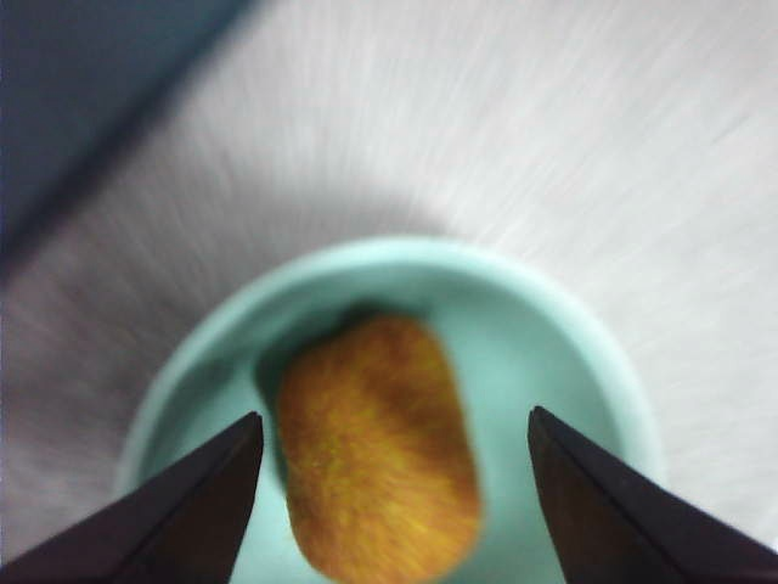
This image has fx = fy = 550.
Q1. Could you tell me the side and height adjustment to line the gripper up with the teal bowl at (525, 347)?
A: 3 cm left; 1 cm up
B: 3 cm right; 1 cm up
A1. B: 3 cm right; 1 cm up

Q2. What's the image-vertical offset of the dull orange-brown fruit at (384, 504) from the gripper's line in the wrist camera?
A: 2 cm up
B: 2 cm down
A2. B: 2 cm down

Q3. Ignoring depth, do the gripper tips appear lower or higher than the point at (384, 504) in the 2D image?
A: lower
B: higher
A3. B: higher

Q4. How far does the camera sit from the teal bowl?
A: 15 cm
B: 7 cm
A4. A: 15 cm

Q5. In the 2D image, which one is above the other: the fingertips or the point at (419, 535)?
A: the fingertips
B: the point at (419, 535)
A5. A: the fingertips

